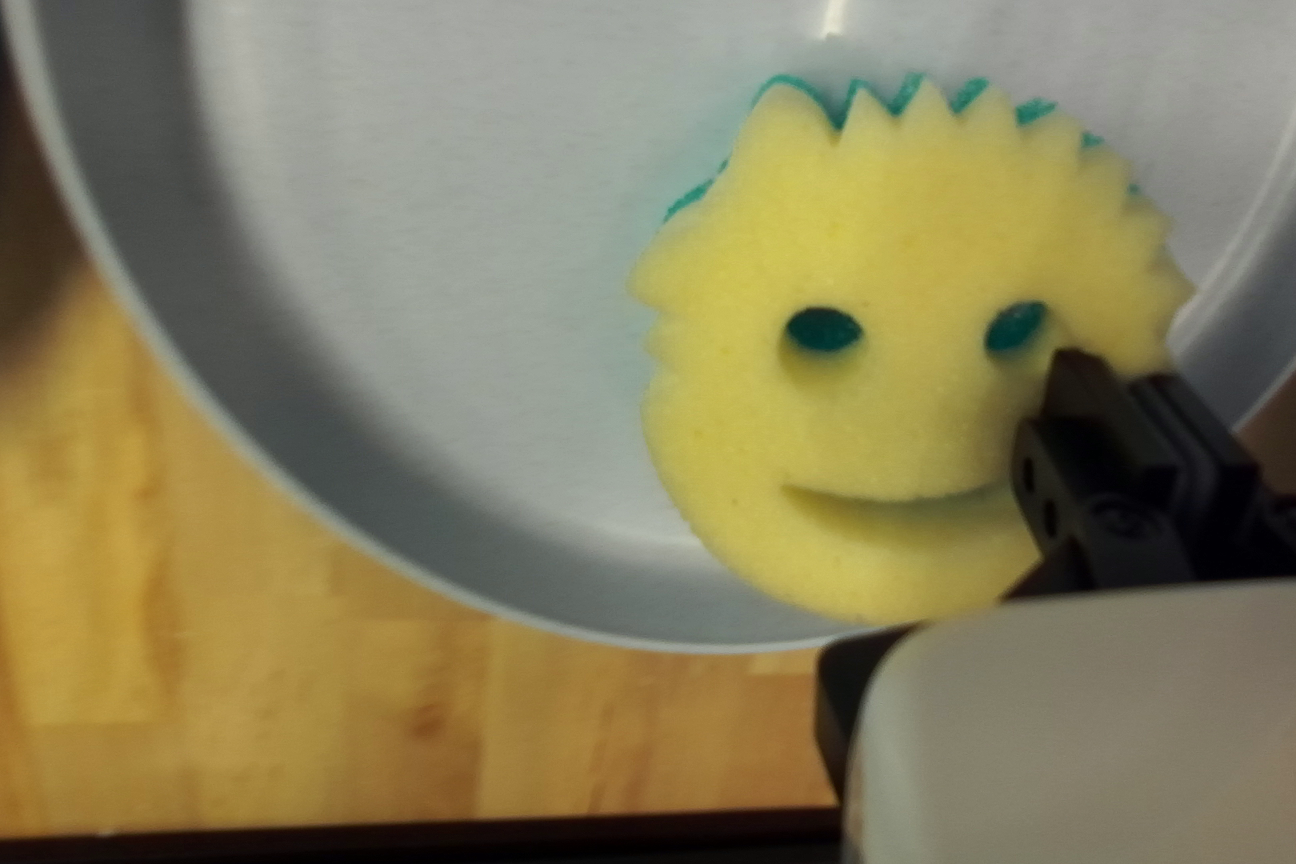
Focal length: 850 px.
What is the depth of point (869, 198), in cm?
13.6
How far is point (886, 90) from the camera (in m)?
0.169
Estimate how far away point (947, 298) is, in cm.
14.3
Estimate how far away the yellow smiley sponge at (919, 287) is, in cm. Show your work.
Real size ≈ 9.8 cm
Opposite edges: (731, 569), (1043, 102)
Size in the image = sqrt((1043 - 731)^2 + (569 - 102)^2) = 562 px
Depth = focal length * real size / size in the image = 850 * 9.8 / 562 = 14.8 cm
